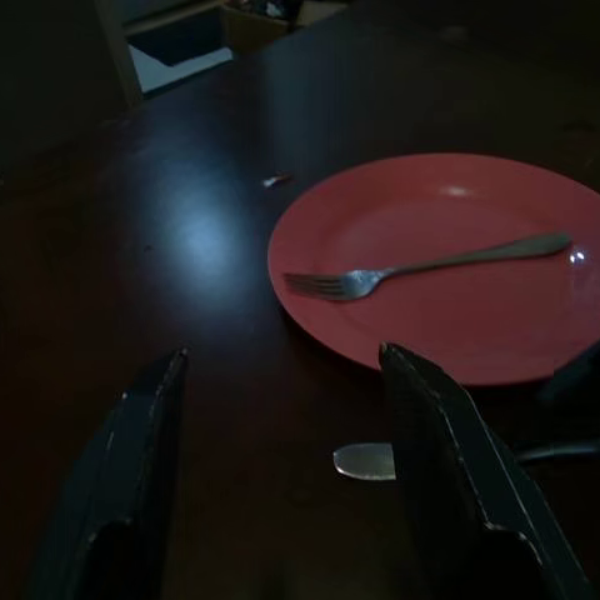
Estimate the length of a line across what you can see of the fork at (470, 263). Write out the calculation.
Actual span: about 15.8 cm
Edges: (296, 290), (569, 248)
Span in the image = sqrt((569 - 296)^2 + (290 - 248)^2) = 276 px
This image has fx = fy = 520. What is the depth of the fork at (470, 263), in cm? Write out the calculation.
Distance from the camera = focal length * actual span / span in the image = 520 * 15.8 / 276 = 29.8 cm
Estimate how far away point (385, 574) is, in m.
0.196
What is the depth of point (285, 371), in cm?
27.3
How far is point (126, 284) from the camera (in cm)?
35.6
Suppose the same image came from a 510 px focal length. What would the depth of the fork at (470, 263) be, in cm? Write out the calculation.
Distance from the camera = focal length * actual span / span in the image = 510 * 15.8 / 276 = 29.2 cm
